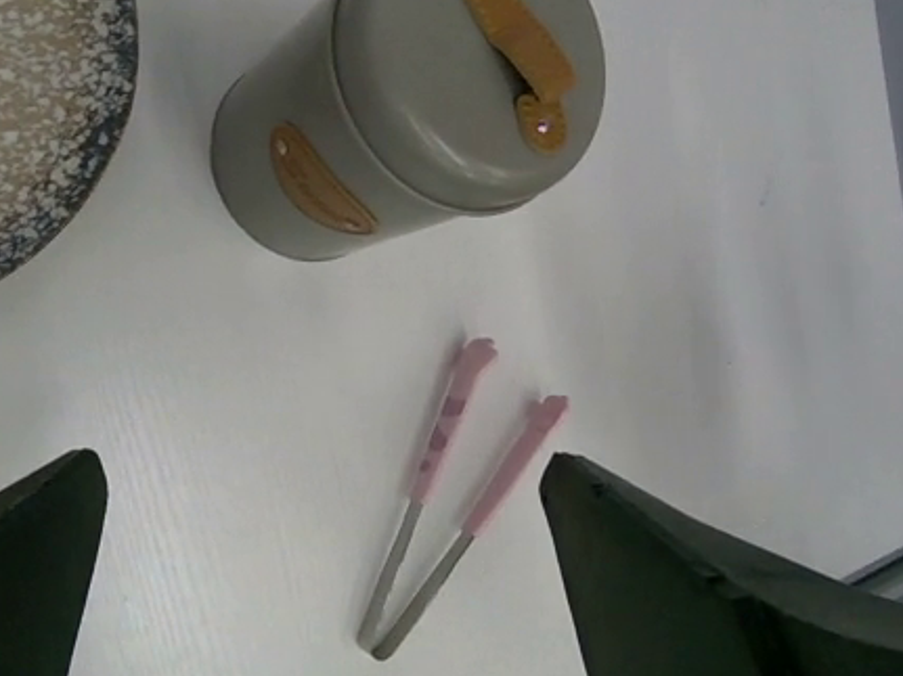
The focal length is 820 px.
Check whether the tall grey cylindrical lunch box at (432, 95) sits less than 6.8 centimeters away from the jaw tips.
Nope.
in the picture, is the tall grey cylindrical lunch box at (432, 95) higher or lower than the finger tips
Higher.
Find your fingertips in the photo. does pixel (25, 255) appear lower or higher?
Higher.
